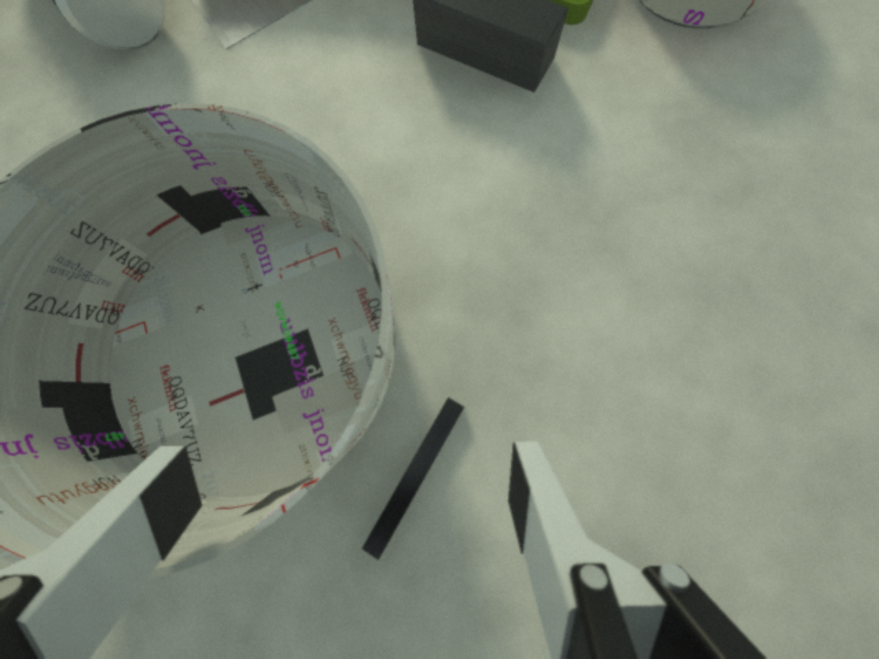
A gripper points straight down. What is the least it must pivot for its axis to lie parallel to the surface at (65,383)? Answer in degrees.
Around 7°.

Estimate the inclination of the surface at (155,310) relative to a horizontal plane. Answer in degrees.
Around 0°.

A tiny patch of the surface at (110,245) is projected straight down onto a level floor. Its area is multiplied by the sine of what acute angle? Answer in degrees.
Around 7°.

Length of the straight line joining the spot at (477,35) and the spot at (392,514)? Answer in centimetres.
Around 25 centimeters.

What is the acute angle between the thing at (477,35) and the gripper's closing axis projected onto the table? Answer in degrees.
Around 29°.

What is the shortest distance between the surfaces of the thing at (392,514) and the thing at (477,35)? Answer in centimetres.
Around 18 centimeters.

